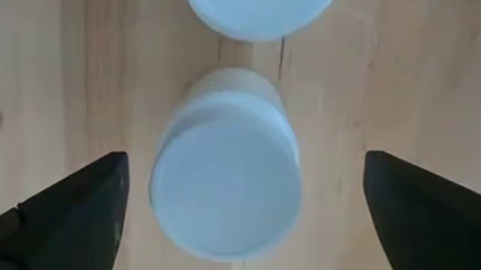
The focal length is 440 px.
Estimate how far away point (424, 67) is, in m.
0.163
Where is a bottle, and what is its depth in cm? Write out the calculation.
Location: (226, 179)
Edge pixels: (154, 165), (299, 165)
Span in pixels = 299 − 154 = 145 px
Real span ≈ 3.4 cm
Depth = focal length × real span / span in pixels = 440 × 3.4 / 145 = 10.3 cm
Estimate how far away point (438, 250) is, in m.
0.077
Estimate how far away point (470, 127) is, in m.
0.166
